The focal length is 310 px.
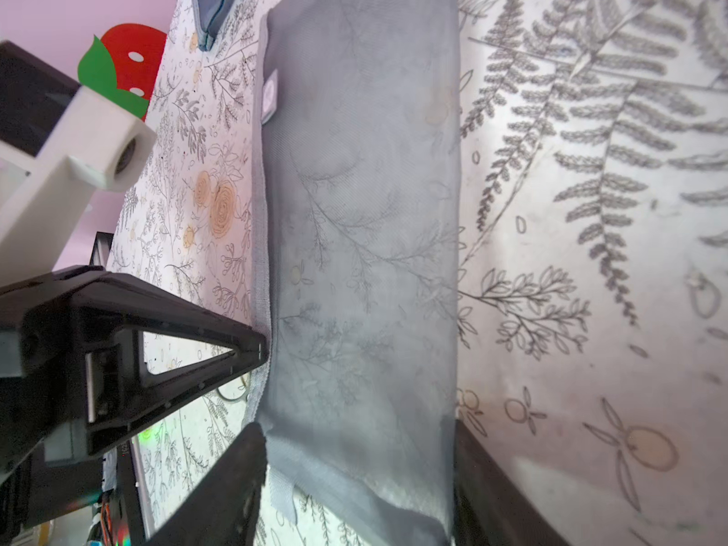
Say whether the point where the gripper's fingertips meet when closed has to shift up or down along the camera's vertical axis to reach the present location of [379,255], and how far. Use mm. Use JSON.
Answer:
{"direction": "up", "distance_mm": 55}

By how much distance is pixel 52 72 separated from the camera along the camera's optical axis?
110mm

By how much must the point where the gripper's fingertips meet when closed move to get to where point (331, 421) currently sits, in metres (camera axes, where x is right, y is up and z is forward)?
(-0.011, -0.010, 0.035)

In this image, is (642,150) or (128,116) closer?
(642,150)

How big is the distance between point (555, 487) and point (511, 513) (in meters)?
0.030

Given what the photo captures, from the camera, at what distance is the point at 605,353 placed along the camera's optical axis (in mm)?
79

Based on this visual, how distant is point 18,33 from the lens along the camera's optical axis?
11.72 inches

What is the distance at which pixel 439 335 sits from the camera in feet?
0.344

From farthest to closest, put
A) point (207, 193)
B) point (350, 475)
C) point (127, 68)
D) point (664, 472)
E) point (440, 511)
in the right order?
point (127, 68), point (207, 193), point (350, 475), point (440, 511), point (664, 472)

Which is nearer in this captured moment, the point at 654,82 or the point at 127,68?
the point at 654,82

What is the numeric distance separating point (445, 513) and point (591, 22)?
140 mm

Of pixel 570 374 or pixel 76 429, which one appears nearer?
pixel 570 374

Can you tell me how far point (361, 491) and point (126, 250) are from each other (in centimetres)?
38.9

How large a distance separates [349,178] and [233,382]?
13.4 cm

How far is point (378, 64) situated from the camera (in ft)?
0.421

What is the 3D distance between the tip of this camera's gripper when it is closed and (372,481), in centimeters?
3.1

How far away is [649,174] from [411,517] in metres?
0.116

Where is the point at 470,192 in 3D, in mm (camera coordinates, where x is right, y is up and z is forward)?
(35, 25, 102)

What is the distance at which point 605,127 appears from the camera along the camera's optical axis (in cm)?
8.1

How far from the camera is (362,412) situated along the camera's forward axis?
0.121 meters

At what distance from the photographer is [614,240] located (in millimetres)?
79

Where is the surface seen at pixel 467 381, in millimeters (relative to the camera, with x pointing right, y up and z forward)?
(32, -32, 99)

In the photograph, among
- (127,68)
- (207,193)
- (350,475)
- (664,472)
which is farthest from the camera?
(127,68)

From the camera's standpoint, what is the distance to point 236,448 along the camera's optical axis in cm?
8.0

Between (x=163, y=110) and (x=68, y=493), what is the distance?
1.118 ft

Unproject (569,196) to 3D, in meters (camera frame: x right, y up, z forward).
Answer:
(0.056, 0.020, 0.085)

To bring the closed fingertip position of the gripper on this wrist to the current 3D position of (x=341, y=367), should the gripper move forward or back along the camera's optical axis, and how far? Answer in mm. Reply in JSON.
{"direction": "forward", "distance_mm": 34}
